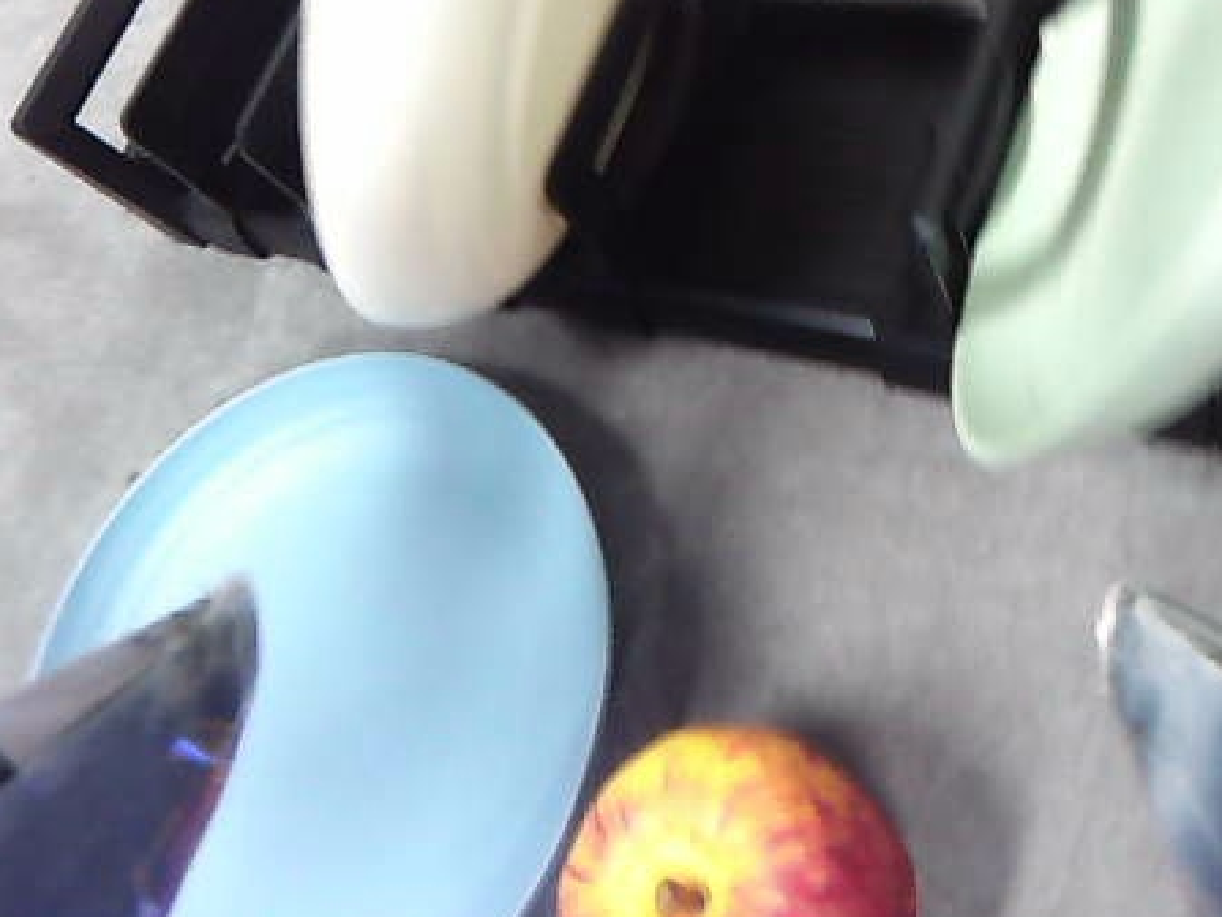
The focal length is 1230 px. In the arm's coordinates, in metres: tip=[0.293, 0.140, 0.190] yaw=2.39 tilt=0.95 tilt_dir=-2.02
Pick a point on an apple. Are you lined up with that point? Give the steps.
Apple: pixel (737, 861)
Going straight down, the gripper lands at: (981, 863)
Offset right in the picture ≈ -0.036 m
Offset up in the picture ≈ -0.007 m
Picture right, in the arm's axes = (cos(yaw), sin(yaw)) = (cos(2.39), sin(2.39)) = (-0.731, 0.683)
Picture up, in the arm's axes = (-sin(yaw), cos(yaw)) = (-0.683, -0.731)
Move = offset right * picture right + offset up * picture up = -0.036 * (-0.731, 0.683) + (-0.007) * (-0.683, -0.731) = (0.031, -0.019) m
Goal = tip + move = (0.293, 0.140) + (0.031, -0.019) = (0.324, 0.121) m
Length of the move = sqrt(0.031^2 + (-0.019)^2) = 0.036 m
Lined up (within 0.02 m)? 0.036 >= 0.02, so no
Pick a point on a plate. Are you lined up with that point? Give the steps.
Plate: pixel (372, 634)
Going straight down, the gripper lands at: (981, 863)
Offset right in the picture ≈ -0.172 m
Offset up in the picture ≈ 0.071 m
Picture right, in the arm's axes = (cos(yaw), sin(yaw)) = (cos(2.39), sin(2.39)) = (-0.731, 0.683)
Picture up, in the arm's axes = (-sin(yaw), cos(yaw)) = (-0.683, -0.731)
Move = offset right * picture right + offset up * picture up = -0.172 * (-0.731, 0.683) + 0.071 * (-0.683, -0.731) = (0.077, -0.169) m
Goal = tip + move = (0.293, 0.140) + (0.077, -0.169) = (0.370, -0.029) m
Length of the move = sqrt(0.077^2 + (-0.169)^2) = 0.186 m
Lined up (within 0.02 m)? 0.186 >= 0.02, so no
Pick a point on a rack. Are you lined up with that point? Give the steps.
Rack: pixel (806, 140)
Going straight down, the gripper lands at: (981, 863)
Offset right in the picture ≈ -0.028 m
Offset up in the picture ≈ 0.205 m
Picture right, in the arm's axes = (cos(yaw), sin(yaw)) = (cos(2.39), sin(2.39)) = (-0.731, 0.683)
Picture up, in the arm's axes = (-sin(yaw), cos(yaw)) = (-0.683, -0.731)
Move = offset right * picture right + offset up * picture up = -0.028 * (-0.731, 0.683) + 0.205 * (-0.683, -0.731) = (-0.120, -0.169) m
Goal = tip + move = (0.293, 0.140) + (-0.120, -0.169) = (0.173, -0.029) m
Length of the move = sqrt((-0.120)^2 + (-0.169)^2) = 0.207 m
Lined up (within 0.02 m)? 0.207 >= 0.02, so no
